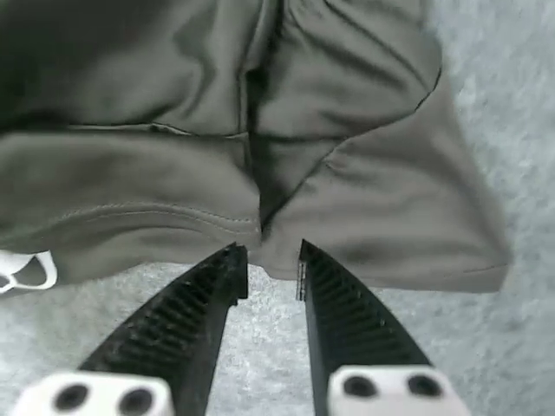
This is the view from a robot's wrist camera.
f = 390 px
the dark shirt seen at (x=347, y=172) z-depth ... 6.5 inches
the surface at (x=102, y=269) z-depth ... 7.5 inches
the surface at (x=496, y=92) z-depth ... 6.1 inches
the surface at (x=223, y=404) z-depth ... 8.7 inches
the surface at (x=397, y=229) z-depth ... 6.6 inches
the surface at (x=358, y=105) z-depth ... 6.3 inches
